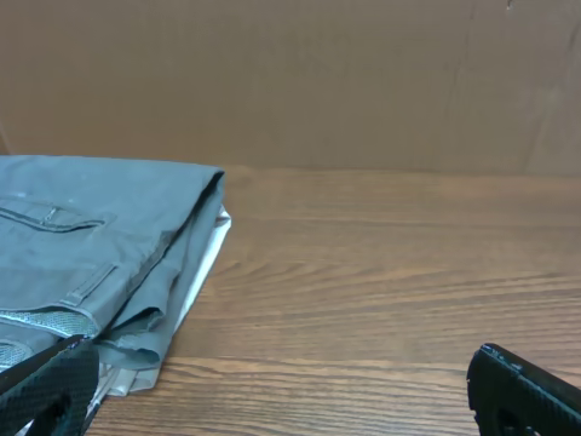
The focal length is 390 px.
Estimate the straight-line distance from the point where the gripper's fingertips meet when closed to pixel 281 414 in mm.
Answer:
190

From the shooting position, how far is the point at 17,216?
1.078 feet

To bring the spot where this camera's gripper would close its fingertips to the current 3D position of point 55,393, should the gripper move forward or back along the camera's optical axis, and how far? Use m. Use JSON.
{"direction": "back", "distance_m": 0.017}

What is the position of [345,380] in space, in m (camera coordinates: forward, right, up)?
(0.283, 0.040, -0.118)

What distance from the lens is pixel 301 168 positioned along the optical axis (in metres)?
0.607

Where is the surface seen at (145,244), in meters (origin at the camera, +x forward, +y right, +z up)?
(0.298, -0.110, -0.020)

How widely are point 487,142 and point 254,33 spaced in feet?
1.228

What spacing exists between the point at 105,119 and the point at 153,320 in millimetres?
424

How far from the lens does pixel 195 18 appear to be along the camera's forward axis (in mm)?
502

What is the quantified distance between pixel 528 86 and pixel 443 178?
0.547 feet

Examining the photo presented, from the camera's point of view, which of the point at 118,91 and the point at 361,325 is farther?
the point at 118,91

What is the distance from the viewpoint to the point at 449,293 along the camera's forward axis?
0.369 meters

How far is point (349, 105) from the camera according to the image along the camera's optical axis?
1.849 ft

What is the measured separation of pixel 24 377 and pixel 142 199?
30.1cm

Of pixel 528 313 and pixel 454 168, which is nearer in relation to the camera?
pixel 528 313

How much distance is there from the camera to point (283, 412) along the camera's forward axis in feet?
0.852

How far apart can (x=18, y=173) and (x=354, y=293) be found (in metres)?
0.340

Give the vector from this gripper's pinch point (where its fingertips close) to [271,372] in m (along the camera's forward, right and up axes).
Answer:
(0.192, -0.012, -0.079)

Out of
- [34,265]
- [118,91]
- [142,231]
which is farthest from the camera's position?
[118,91]

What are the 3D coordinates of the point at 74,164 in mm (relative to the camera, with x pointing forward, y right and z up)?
(400, -222, 55)

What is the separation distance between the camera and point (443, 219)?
0.488m

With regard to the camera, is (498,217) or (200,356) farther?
(498,217)

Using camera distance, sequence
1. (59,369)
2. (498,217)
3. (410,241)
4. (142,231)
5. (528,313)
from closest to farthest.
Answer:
(59,369) < (142,231) < (528,313) < (410,241) < (498,217)

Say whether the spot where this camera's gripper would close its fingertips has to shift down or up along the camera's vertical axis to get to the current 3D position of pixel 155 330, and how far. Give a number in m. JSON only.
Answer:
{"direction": "down", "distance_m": 0.040}

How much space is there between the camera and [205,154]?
23.76 inches

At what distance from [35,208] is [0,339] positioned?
5.76 inches

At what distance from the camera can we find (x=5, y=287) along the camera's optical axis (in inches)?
9.93
